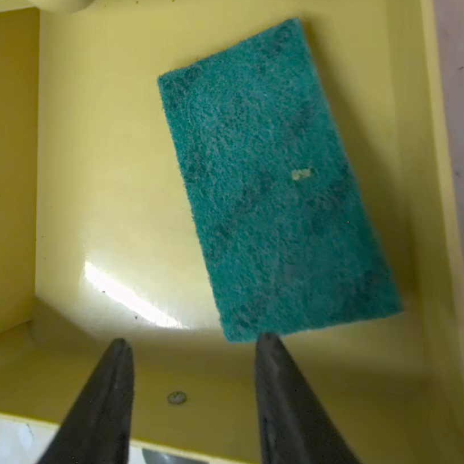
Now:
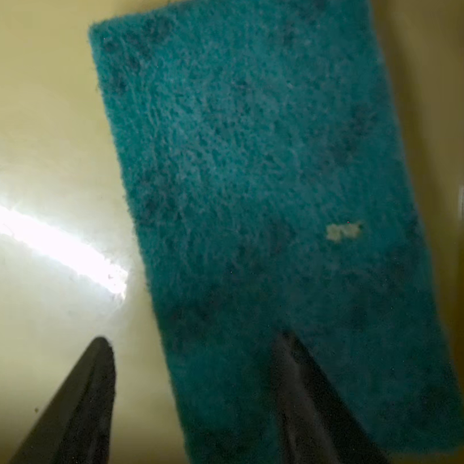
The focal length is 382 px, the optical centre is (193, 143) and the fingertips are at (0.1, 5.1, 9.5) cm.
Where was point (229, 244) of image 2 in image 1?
[236, 189]
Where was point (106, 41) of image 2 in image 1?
[166, 84]
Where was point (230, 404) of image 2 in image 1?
[244, 290]
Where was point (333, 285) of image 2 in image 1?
[299, 208]
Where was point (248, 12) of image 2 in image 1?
[240, 58]
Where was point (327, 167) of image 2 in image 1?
[290, 138]
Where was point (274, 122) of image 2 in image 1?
[257, 116]
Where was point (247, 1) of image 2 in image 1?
[239, 53]
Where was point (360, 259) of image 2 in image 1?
[314, 191]
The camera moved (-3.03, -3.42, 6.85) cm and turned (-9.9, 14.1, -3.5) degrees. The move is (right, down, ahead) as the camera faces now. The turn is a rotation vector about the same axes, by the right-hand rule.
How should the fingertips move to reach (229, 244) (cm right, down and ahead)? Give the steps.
Match in image 1: (236, 189)
Lens distortion: small
With the camera's turn undone = (236, 189) rotated by (9.9, -14.1, 3.5) degrees = (140, 122)
Parallax in y = 122 − 244 = -122 px
Pixels from centre = 122 − 143 = -21 px
Depth = (focal length × move down − pixels from centre × move ahead) ÷ parallax = (382 × (-3.42) − (-21) × 6.85) ÷ (-122) = (-1306.44 − (-143.85)) ÷ (-122) = -1162.59 ÷ (-122) = 9.5 cm
Right of the camera = (x − centre x) × depth ÷ focal length = (229 − 193) × 9.5 ÷ 382 = 0.9 cm
Down from the camera = (y − centre y) × depth ÷ focal length = (244 − 143) × 9.5 ÷ 382 = 2.5 cm
From the fingertips = (right, down, depth) − fingertips = (0.9, 2.5, 9.5) − (0.1, 5.1, 9.5) = (0.8, -2.6, 0.0) cm
Would the fingertips close on that exact spot? no
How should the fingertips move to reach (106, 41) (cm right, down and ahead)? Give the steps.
Match in image 1: (166, 84)
Lens distortion: small
With the camera's turn undone = (166, 84) rotated by (9.9, -14.1, 3.5) degrees = (70, 4)
Parallax in y = 4 − 41 = -37 px
Pixels from centre = 4 − 143 = -139 px
Depth = (focal length × move down − pixels from centre × move ahead) ÷ parallax = (382 × (-3.42) − (-139) × 6.85) ÷ (-37) = (-1306.44 − (-952.15)) ÷ (-37) = -354.29 ÷ (-37) = 9.6 cm
Right of the camera ≈ -2.2 cm
Down from the camera ≈ -2.4 cm
From the fingertips = (right, down, depth) − fingertips = (-2.2, -2.4, 9.6) − (0.1, 5.1, 9.5) = (-2.3, -7.5, 0.1) cm
Would the fingertips close on that exact spot? no
